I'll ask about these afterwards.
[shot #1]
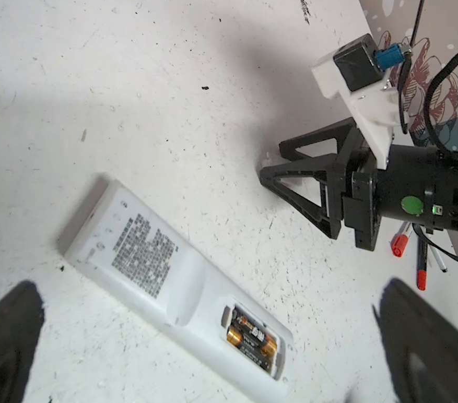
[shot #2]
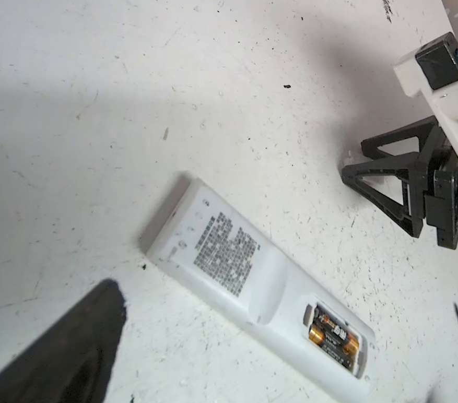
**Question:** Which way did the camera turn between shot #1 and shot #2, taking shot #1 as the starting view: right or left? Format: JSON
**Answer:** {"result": "left"}

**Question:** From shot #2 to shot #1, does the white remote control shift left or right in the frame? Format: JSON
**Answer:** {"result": "left"}

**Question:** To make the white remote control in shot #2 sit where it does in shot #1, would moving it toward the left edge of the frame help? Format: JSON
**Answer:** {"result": "yes"}

